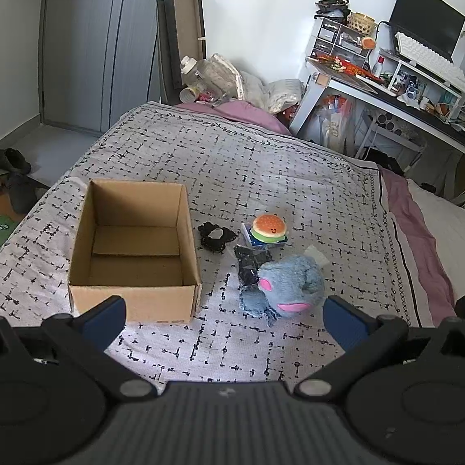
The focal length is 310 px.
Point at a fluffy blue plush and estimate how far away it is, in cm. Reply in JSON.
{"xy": [292, 285], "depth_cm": 39.7}
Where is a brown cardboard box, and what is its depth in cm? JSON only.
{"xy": [134, 244], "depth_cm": 48.3}
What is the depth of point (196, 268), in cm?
36.3
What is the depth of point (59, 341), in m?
0.07
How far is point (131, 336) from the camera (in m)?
0.38
